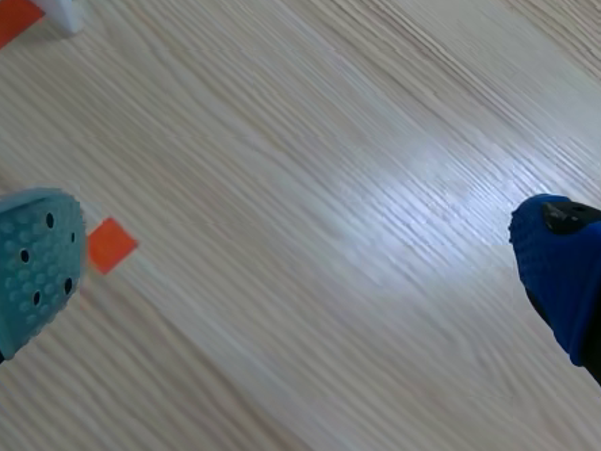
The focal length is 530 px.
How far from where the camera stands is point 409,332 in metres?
0.267

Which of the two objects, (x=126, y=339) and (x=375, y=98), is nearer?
(x=126, y=339)

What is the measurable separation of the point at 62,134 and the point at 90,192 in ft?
0.106

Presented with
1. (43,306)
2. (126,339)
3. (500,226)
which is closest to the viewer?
(43,306)

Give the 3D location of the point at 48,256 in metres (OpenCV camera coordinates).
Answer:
(-0.048, 0.006, 0.105)

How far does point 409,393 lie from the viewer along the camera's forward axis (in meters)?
0.261

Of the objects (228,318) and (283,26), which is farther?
(283,26)

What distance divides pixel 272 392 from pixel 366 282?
0.226 feet

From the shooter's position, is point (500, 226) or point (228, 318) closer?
point (228, 318)

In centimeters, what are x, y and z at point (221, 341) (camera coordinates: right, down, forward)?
(-3.7, 5.5, 25.7)

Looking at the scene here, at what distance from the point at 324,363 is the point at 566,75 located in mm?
220

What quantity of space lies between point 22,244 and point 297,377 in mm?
180

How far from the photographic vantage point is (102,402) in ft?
0.811

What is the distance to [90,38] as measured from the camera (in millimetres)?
275

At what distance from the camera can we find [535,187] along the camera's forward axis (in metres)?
0.287

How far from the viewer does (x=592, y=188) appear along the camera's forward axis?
290 mm

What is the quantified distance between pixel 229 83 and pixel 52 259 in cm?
19.1

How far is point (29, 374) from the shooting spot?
9.69 inches

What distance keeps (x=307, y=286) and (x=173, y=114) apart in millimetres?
110

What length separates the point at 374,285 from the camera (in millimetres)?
269

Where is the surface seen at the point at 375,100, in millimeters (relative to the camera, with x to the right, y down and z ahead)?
(41, -68, 286)

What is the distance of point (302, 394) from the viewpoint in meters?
0.257

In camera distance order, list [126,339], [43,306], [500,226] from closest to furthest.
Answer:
1. [43,306]
2. [126,339]
3. [500,226]
